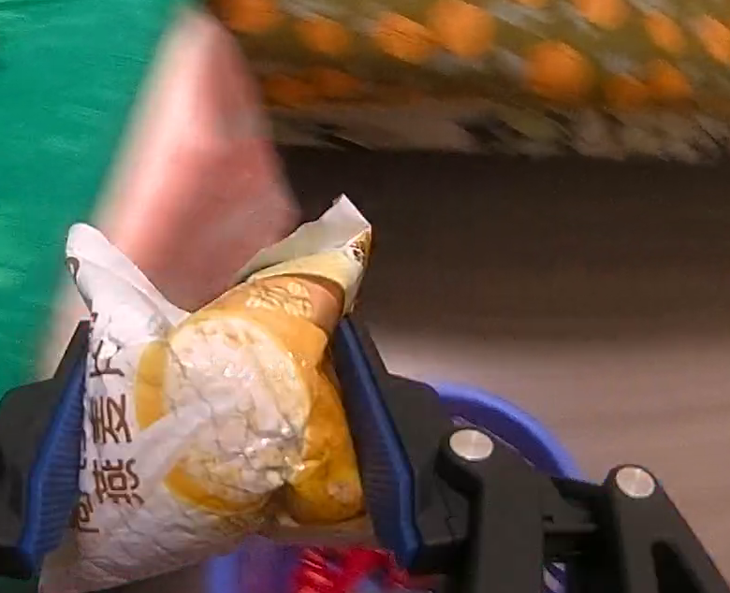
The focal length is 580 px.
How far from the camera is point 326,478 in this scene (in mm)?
97

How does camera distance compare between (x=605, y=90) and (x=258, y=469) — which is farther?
(x=605, y=90)

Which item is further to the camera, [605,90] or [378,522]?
[605,90]

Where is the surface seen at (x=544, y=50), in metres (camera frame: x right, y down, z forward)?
(0.155, -0.188, 0.423)

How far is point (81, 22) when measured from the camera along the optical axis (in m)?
0.289

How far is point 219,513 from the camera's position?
0.301ft

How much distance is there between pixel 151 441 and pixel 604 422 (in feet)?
2.163

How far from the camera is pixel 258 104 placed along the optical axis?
0.490 metres

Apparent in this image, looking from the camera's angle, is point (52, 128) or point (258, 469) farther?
point (52, 128)

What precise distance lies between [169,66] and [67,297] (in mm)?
143

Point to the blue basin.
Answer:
[513, 427]

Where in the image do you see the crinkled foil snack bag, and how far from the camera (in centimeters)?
[224,423], 9.2 centimeters

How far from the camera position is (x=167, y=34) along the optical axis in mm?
273

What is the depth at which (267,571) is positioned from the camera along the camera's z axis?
0.443 metres

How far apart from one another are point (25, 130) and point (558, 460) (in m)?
0.392

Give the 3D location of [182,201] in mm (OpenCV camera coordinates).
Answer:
(-80, -41, 242)

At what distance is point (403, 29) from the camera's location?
1.400ft

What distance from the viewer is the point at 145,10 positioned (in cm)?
28.9

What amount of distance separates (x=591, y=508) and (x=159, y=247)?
196mm
